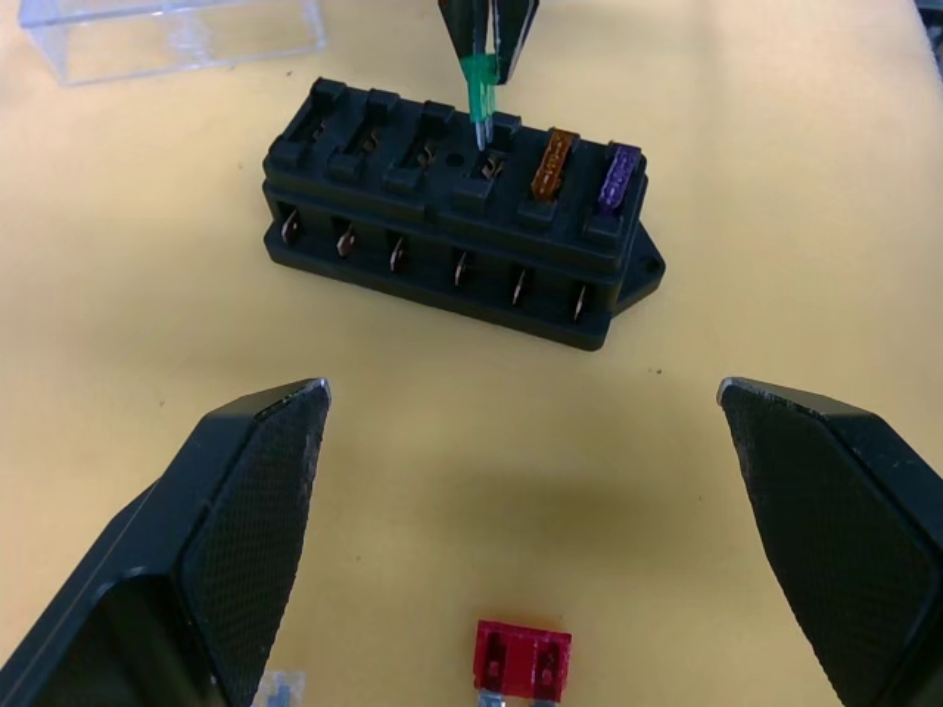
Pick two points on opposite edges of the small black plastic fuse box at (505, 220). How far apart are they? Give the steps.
Physical span ≈ 10.1 cm
Opposite edges: (269, 154), (663, 264)
Span in the image = √((663 − 269)² + (264 − 154)²) = 409 px
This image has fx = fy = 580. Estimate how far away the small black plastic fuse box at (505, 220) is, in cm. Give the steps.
Distance = focal length × physical span / span in the image = 580 × 10.1 / 409 = 14.3 cm
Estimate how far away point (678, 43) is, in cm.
20.4
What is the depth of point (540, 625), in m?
0.12
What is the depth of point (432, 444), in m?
0.14
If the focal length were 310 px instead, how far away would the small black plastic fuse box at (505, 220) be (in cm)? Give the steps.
Distance = focal length × physical span / span in the image = 310 × 10.1 / 409 = 7.7 cm
